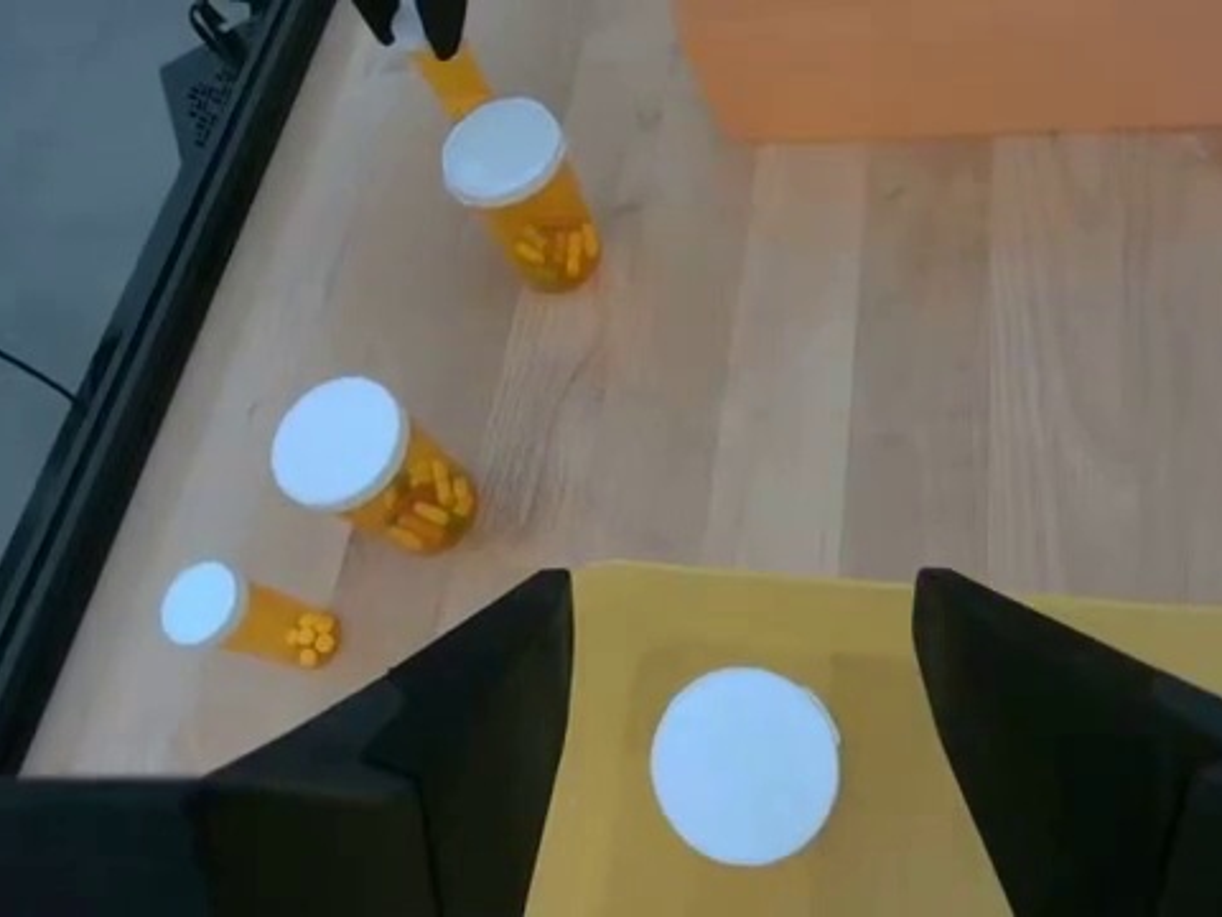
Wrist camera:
Please tell me the depth of the white-capped bottle as seen from the camera. [centimetres] No need to be exact. Reply in plain English. Answer: 19 centimetres from the camera.
open gripper how much for the white-capped bottle in centimetres? No need to be exact. Reply in plain English. Answer: 4 centimetres wide.
